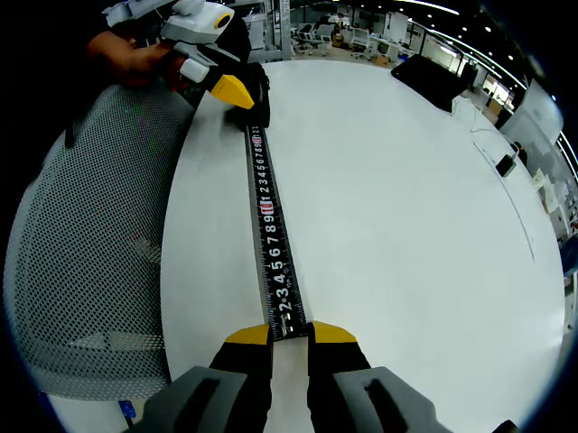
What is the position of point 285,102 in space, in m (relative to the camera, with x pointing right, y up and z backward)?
(-0.008, 0.205, -0.261)

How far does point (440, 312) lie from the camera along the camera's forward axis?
4.79 inches

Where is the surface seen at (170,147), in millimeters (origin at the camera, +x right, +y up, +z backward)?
(-186, 125, -233)

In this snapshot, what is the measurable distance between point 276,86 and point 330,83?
112 millimetres

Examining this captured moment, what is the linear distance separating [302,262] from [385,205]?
0.327 ft

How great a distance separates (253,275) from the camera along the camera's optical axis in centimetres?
14.4

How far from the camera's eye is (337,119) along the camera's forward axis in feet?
0.770

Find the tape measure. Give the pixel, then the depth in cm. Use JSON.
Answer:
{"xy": [255, 89], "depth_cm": 19.0}

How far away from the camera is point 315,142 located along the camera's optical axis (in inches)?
8.25

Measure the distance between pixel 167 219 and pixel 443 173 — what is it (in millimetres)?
346

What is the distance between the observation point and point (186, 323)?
12.6cm

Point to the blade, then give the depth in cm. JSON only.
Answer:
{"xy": [270, 225], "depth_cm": 15.1}

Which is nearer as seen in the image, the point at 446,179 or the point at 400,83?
the point at 446,179

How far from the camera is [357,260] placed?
0.148 metres

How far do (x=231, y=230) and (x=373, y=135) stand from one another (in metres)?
0.215

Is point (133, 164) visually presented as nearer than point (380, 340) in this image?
No

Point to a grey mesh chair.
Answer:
(80,270)

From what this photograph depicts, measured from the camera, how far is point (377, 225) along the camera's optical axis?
16.1cm

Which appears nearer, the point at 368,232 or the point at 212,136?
the point at 368,232

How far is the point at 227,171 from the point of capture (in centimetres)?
19.3
